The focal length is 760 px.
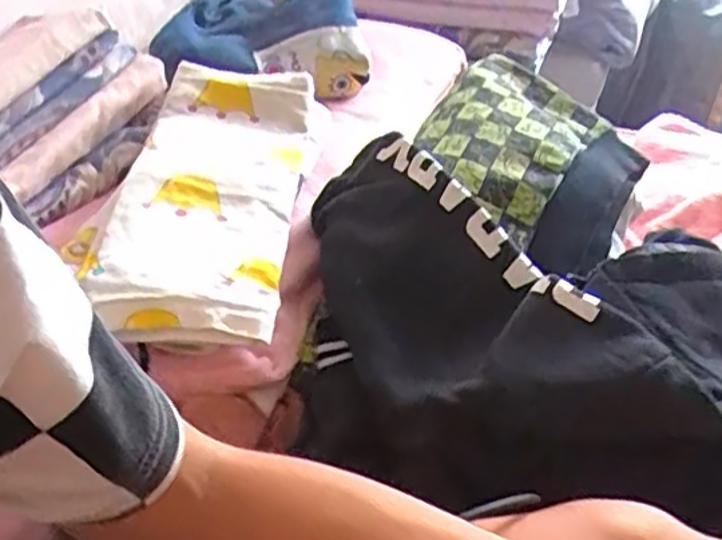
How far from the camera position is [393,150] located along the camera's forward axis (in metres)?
0.588

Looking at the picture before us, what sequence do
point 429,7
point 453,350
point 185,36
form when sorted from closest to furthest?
point 453,350 → point 185,36 → point 429,7

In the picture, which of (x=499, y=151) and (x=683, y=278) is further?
(x=499, y=151)

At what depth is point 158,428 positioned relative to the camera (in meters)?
0.311

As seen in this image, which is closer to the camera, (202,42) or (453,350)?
(453,350)

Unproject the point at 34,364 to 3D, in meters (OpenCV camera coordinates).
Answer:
(-0.111, 0.032, 0.258)

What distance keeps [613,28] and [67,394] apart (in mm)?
1509

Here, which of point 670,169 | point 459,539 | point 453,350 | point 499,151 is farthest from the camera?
point 670,169

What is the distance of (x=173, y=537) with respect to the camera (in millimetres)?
326

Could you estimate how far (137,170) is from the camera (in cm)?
58.4

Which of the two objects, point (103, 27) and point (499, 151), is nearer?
point (499, 151)

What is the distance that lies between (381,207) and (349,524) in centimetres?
30.1

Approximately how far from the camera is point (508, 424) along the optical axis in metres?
0.448

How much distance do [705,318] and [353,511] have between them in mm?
299

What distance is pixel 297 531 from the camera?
12.55 inches

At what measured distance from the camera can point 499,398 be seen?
1.489 feet

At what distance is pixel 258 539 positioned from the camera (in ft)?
1.052

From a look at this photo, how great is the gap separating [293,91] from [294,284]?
0.188 meters

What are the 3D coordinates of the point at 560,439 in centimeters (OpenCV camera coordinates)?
(11.4, 9.7, 43.7)

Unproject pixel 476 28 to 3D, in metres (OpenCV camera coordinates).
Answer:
(0.173, -0.362, 1.143)

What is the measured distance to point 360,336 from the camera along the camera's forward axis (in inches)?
20.47

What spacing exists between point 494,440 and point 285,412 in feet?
0.513

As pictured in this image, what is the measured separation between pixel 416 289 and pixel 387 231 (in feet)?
0.178
